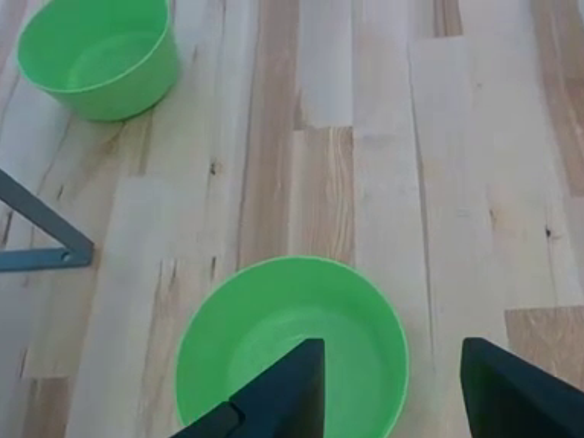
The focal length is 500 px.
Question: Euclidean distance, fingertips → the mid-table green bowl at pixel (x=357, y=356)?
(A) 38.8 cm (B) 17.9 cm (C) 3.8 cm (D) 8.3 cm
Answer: B

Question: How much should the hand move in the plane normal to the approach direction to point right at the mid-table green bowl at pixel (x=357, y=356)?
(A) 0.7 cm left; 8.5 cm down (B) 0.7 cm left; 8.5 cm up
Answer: A

